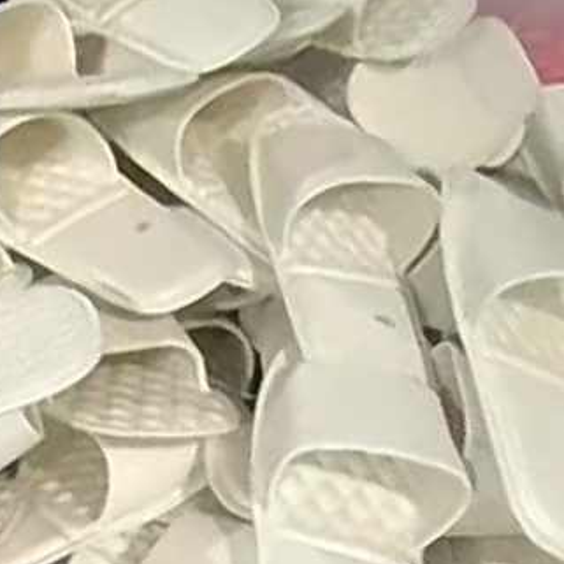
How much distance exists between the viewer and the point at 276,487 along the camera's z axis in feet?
1.741

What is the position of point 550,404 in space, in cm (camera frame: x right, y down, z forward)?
(14.1, 6.5, 59.1)

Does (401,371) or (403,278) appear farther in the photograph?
(403,278)

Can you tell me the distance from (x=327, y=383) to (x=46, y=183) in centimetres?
22.1

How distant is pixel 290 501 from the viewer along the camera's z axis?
0.530 m

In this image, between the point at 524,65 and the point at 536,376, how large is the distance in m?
0.413

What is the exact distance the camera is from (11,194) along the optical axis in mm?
655

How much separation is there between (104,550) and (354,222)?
25.4 cm

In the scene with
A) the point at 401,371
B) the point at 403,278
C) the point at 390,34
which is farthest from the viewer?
the point at 390,34

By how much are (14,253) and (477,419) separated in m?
0.272

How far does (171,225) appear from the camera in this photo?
0.634 m

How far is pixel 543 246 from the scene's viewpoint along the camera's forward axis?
2.142 ft

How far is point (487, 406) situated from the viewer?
568 mm

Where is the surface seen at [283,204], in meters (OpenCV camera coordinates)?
(0.001, -0.044, 0.641)

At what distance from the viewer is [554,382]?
607 mm

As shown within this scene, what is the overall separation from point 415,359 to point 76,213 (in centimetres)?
21.3

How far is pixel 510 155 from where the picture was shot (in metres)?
0.930

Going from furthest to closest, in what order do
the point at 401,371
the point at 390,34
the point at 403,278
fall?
the point at 390,34 → the point at 403,278 → the point at 401,371

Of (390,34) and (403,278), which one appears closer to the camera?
(403,278)

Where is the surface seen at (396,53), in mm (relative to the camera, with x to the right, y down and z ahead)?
(76, -154, 776)

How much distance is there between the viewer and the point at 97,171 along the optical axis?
0.676m

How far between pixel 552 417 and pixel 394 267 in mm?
140

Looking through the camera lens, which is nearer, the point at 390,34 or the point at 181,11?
the point at 181,11
